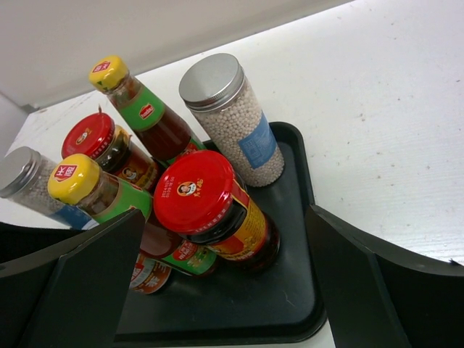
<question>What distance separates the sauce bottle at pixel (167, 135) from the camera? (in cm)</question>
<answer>28.7 cm</answer>
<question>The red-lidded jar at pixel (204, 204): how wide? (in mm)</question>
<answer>54 mm</answer>
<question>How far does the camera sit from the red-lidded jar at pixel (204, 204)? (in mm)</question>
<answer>194 mm</answer>
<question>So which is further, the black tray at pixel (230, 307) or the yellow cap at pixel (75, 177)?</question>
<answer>the black tray</answer>
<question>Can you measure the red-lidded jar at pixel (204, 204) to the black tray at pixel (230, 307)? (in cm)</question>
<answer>14.6 cm</answer>
